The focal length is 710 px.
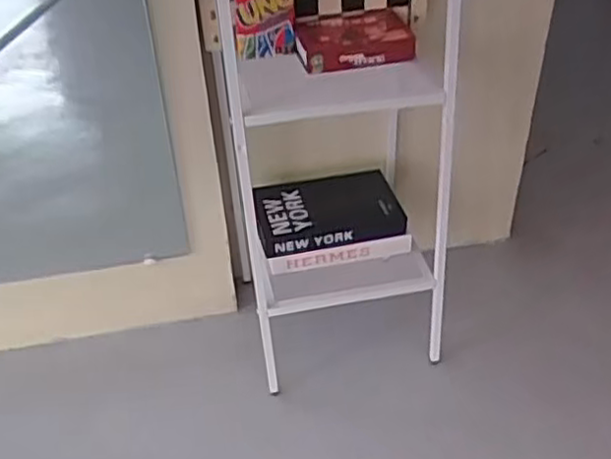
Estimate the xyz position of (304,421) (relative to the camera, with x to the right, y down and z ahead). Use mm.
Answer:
(-2, 368, 1354)

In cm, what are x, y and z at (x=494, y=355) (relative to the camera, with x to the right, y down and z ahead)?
(38.1, 25.3, 140.4)

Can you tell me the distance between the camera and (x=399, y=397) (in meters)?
1.380

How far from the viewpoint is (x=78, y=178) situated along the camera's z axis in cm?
185.9

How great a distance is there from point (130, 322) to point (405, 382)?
1.830 feet

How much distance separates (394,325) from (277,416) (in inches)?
11.04

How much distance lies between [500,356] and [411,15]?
675 millimetres

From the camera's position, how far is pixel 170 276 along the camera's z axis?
1.394 metres

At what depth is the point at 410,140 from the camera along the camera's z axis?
1.436m

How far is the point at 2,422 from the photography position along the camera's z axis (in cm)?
116.0

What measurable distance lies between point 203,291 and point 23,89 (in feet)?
2.987

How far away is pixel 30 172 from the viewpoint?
1.761m

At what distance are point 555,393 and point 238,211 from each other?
2.455 ft

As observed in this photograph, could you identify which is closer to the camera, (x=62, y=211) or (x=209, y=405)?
(x=209, y=405)

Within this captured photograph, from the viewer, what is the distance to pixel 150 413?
1255mm

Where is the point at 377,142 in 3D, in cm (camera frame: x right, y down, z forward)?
(14.4, -17.3, 143.6)

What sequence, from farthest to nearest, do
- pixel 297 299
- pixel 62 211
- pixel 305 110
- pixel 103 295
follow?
pixel 62 211, pixel 103 295, pixel 297 299, pixel 305 110

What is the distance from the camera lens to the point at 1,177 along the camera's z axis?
173.8 cm

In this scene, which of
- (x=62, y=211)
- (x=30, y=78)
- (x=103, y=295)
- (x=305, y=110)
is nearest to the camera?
(x=305, y=110)

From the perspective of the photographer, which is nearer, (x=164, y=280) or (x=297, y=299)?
(x=297, y=299)

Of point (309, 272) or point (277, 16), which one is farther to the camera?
point (309, 272)

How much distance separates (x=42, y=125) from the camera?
74.57 inches

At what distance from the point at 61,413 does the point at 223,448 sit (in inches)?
11.82
